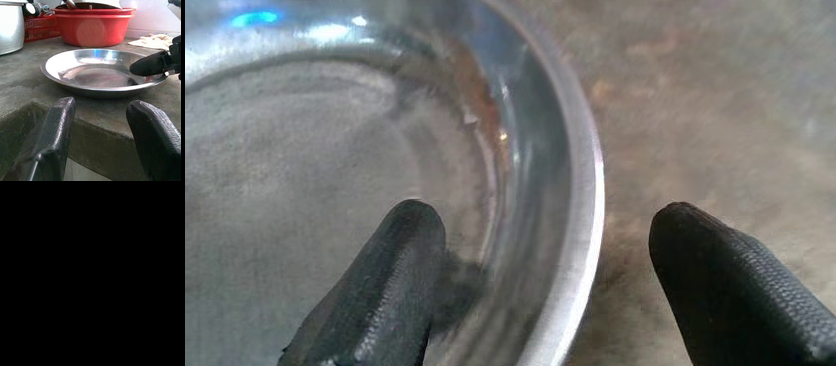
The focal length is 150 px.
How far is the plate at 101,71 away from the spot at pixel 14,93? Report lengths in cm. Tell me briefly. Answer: Roughly 14.9 centimetres.
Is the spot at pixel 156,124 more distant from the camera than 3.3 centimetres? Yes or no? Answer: Yes
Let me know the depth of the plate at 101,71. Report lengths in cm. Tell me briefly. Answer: 28.1 centimetres.
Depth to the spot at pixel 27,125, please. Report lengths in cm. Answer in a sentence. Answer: I'd estimate 19.3 centimetres.
